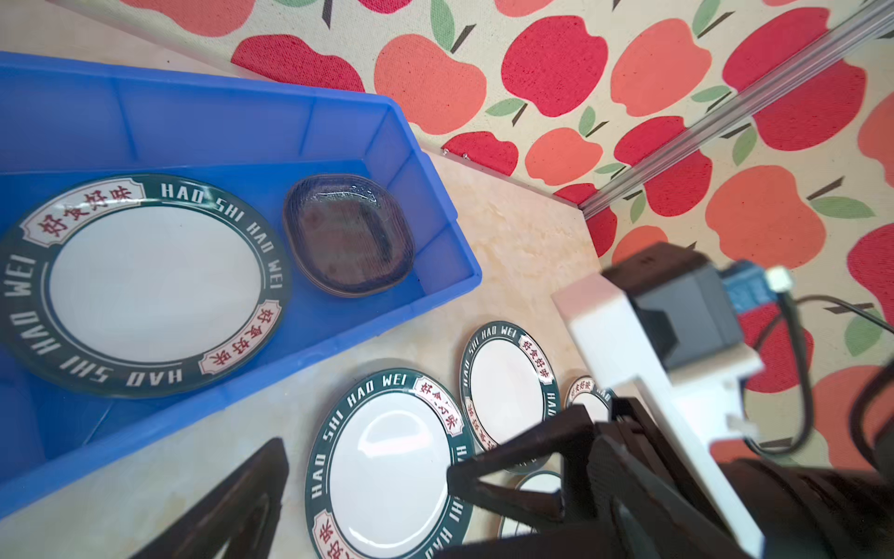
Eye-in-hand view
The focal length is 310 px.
What vertical direction in the picture is the round white dark-rimmed plate at column 147, row 282 from the blue bin at column 91, row 121, up or down?
down
In terms of horizontal position, is the round white dark-rimmed plate at column 147, row 282 to the right of the gripper?
no
Which way, closer to the camera or farther from it, must the round white dark-rimmed plate at column 147, row 282 be carried to arrive at the lettered white plate at column 507, row 387?
farther
Which side of the frame should the blue bin at column 91, row 121 be slid toward to align with the gripper?
right
Someone wants to drag the blue bin at column 91, row 121 to the lettered white plate at column 507, row 387. Do they drag it right or left in the picture?
right
To be placed on the lettered white plate at column 507, row 387, does the blue bin at column 91, row 121 have to go down or up in the frame?
down
Tell me whether the blue bin at column 91, row 121 has to head closer to the camera or farther from the camera to reach the lettered white plate at column 507, row 387.
farther
